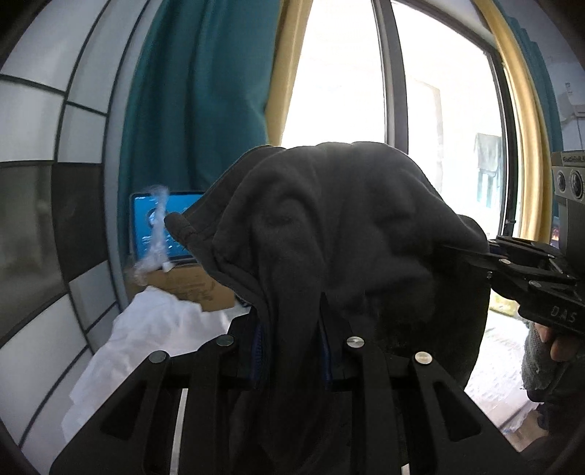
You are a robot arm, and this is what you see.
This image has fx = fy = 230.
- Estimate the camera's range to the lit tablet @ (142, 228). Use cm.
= 36.9
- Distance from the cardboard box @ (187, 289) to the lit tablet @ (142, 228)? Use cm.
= 15.3
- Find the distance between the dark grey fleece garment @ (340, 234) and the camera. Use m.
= 0.120
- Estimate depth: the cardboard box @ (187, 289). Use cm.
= 42.5
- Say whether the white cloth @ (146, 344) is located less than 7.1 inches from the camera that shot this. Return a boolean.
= False
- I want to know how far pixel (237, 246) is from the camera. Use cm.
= 10.1
